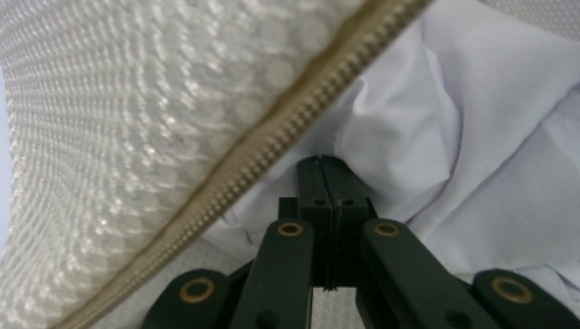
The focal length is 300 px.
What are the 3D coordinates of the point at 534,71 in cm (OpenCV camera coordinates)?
(9.2, -3.5, 11.1)

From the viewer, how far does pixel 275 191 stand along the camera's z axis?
0.368 feet

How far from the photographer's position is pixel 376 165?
0.10 metres

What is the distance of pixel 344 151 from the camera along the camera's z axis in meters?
0.10

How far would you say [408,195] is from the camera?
0.326 feet

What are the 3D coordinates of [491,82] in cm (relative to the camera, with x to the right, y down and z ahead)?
(7.7, -3.1, 11.2)

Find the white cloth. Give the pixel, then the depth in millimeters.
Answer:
(479,158), 111 millimeters

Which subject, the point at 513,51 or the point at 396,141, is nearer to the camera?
the point at 396,141

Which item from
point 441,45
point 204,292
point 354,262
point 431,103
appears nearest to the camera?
point 204,292

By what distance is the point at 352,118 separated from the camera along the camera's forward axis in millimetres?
93

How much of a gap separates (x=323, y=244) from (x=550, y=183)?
9.3 centimetres

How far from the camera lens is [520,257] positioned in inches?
4.45

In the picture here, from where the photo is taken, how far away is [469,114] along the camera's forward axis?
11.3cm

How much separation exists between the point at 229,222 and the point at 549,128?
5.07 inches

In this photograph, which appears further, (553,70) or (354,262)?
(553,70)

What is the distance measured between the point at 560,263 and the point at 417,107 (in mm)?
81

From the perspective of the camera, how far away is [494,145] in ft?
0.36

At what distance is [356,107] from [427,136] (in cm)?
2.8

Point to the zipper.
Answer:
(274, 137)
